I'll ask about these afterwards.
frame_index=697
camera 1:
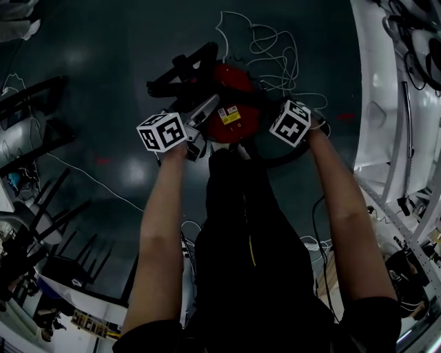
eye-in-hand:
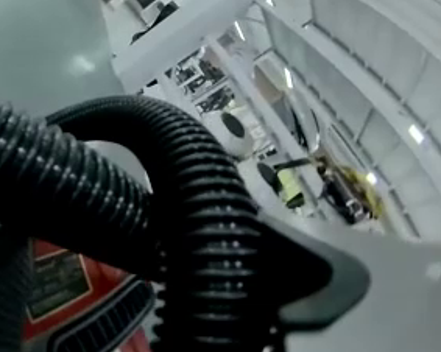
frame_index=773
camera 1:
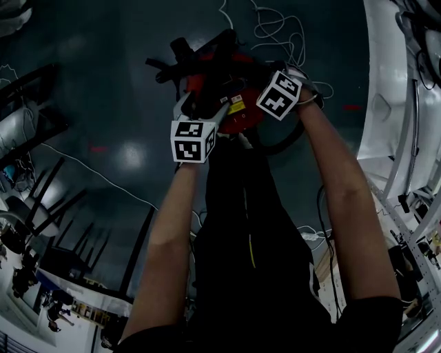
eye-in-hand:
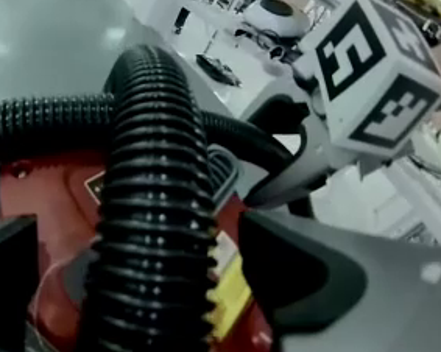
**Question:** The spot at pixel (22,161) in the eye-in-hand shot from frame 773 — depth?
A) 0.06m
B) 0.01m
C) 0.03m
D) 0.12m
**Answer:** D) 0.12m

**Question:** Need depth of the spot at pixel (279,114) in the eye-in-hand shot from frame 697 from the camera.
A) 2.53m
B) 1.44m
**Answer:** B) 1.44m

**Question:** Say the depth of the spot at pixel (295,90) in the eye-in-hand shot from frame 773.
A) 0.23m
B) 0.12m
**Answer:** A) 0.23m

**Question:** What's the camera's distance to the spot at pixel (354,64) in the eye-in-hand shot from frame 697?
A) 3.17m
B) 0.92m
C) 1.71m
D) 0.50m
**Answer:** C) 1.71m

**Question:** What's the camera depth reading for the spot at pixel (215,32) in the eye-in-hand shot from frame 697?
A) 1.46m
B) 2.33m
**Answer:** A) 1.46m

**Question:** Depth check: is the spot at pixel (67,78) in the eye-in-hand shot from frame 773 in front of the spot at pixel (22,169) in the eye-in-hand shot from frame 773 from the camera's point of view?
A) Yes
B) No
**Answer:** B) No

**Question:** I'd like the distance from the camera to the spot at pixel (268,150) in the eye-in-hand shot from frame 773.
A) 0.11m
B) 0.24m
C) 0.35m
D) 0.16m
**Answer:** B) 0.24m

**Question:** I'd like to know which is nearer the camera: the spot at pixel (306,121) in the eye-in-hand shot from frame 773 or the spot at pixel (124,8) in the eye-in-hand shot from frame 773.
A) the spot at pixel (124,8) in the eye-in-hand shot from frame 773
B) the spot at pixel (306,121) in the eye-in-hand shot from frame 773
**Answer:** B) the spot at pixel (306,121) in the eye-in-hand shot from frame 773

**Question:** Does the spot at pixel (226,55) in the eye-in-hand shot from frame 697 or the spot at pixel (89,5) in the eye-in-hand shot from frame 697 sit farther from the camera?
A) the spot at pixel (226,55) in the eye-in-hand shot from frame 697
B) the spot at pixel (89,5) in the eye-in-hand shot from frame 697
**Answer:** B) the spot at pixel (89,5) in the eye-in-hand shot from frame 697

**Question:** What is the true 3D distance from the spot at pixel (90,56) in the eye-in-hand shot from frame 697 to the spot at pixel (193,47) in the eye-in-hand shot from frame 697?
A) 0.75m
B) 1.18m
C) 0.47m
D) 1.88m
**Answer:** A) 0.75m

